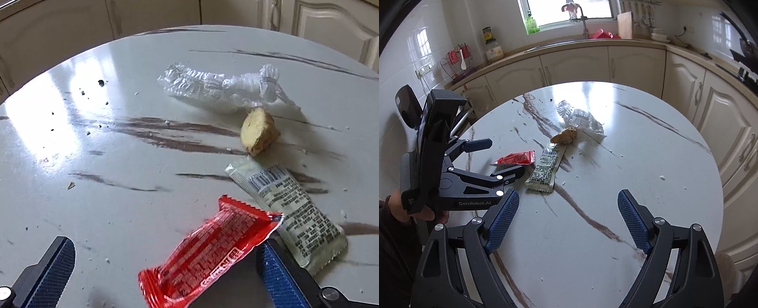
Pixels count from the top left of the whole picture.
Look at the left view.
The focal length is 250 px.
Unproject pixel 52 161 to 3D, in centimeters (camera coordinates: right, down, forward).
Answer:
(-10.3, 0.4, 17.4)

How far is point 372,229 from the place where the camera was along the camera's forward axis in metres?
0.121

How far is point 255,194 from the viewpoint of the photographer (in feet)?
0.458

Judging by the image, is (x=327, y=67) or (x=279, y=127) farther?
(x=327, y=67)

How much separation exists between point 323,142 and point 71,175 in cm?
18.3

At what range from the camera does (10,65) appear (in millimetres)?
616

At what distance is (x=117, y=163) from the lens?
167mm

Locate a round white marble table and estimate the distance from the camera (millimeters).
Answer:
(83,198), 148 millimeters

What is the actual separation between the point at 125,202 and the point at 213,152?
65 mm

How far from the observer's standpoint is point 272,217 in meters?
0.114

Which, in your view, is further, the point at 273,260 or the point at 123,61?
the point at 123,61

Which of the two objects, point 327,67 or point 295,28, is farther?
point 295,28

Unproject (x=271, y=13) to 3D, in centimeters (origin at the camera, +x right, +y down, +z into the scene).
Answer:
(29.5, -49.4, 76.8)

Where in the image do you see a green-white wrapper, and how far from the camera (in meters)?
(292, 215), 0.126 meters

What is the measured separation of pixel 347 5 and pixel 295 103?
0.638 metres

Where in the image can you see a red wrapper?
(204, 263)

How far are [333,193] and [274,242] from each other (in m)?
0.068

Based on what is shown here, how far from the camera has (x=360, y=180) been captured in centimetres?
14.7

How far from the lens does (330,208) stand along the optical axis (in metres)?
0.135

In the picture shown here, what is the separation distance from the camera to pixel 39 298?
0.067 metres
